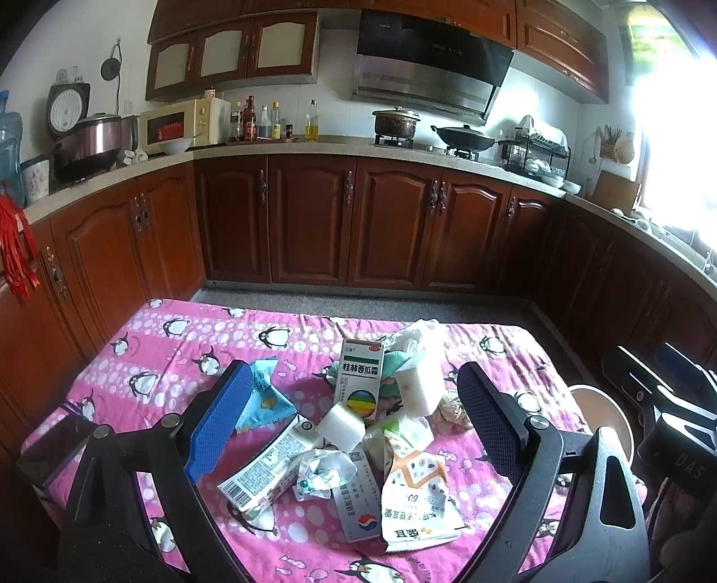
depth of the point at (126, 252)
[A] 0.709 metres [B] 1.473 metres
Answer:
A
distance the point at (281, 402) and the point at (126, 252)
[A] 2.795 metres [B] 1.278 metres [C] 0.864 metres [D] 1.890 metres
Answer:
C
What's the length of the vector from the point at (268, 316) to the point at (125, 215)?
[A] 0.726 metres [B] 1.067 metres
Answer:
A
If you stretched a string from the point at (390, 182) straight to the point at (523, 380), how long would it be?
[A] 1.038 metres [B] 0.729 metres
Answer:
A
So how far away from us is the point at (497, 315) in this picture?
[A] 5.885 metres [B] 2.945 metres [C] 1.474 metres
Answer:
C
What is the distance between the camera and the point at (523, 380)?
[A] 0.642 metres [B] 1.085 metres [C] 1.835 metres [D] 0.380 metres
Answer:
D
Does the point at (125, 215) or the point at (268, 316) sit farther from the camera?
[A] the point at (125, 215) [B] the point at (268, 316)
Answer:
A
